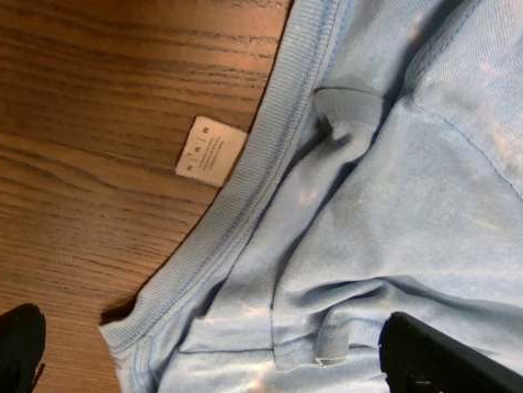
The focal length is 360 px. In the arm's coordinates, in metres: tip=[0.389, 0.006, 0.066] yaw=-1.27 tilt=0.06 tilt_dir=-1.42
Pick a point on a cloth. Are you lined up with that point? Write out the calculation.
Cloth: pixel (385, 213)
Going straight down, the gripper lands at: (203, 200)
Error right in the image ≈ 0.086 m
Error up in the image ≈ -0.008 m
Image right, in the arm's axes = (cos(yaw), sin(yaw)) = (cos(-1.27), sin(-1.27)) = (0.296, -0.955)
Image up, in the arm's axes = (-sin(yaw), cos(yaw)) = (0.955, 0.296)
Move = error right × image right + error up × image up = 0.086 × (0.296, -0.955) + (-0.008) × (0.955, 0.296) = (0.018, -0.084) m
Goal = tip + move = (0.389, 0.006) + (0.018, -0.084) = (0.407, -0.078) m
Distance to move = √(0.018² + (-0.084)²) = 0.086 m
Lined up (within 0.02 m)? 0.086 ≥ 0.02, so no
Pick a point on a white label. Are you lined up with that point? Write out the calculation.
White label: pixel (215, 144)
Going straight down, the gripper lands at: (203, 200)
Error right in the image ≈ 0.005 m
Error up in the image ≈ 0.027 m
Image right, in the arm's axes = (cos(yaw), sin(yaw)) = (cos(-1.27), sin(-1.27)) = (0.296, -0.955)
Image up, in the arm's axes = (-sin(yaw), cos(yaw)) = (0.955, 0.296)
Move = error right × image right + error up × image up = 0.005 × (0.296, -0.955) + 0.027 × (0.955, 0.296) = (0.027, 0.003) m
Goal = tip + move = (0.389, 0.006) + (0.027, 0.003) = (0.416, 0.009) m
Distance to move = √(0.027² + 0.003²) = 0.027 m
Lined up (within 0.02 m)? 0.027 ≥ 0.02, so no
